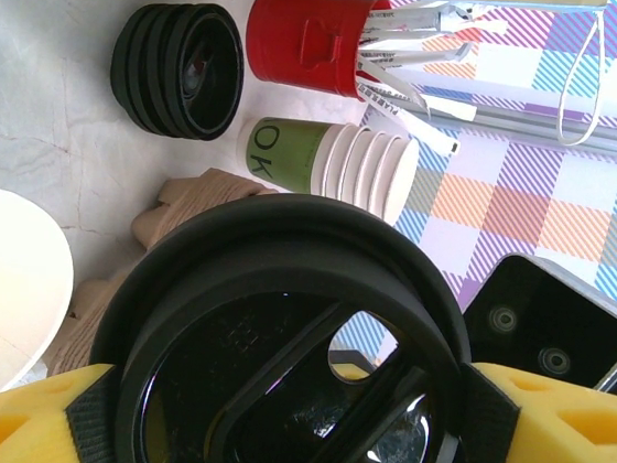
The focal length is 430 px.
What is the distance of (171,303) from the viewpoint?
81 millimetres

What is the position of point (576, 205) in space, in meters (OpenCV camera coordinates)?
(0.441, -0.043, 0.729)

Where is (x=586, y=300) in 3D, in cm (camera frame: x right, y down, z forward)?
(8.1, 2.0, 13.0)

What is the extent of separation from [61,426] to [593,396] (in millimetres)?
87

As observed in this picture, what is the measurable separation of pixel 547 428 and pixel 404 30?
1.068 ft

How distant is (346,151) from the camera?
0.40 meters

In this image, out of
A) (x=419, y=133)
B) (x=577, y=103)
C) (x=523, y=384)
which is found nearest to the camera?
(x=523, y=384)

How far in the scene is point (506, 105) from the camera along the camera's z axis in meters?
0.77

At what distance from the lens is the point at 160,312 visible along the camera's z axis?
0.268 feet

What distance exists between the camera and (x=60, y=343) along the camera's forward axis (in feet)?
0.93

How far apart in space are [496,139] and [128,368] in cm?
83.4

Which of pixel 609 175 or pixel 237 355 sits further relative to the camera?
pixel 609 175

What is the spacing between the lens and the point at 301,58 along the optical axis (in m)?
0.39

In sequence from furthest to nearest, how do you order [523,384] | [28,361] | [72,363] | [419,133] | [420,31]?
[419,133] > [420,31] > [72,363] > [28,361] > [523,384]

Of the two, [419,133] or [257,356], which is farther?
[419,133]

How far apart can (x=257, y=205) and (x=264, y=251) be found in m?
0.01

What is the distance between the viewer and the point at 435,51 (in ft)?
1.04

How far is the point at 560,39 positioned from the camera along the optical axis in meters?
0.60

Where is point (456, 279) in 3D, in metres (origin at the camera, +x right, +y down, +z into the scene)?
(0.247, 0.080, 0.736)

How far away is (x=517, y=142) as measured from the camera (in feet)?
2.58

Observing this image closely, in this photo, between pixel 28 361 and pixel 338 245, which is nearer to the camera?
pixel 338 245

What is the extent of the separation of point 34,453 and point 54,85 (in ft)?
0.84

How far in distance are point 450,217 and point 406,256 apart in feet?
2.35
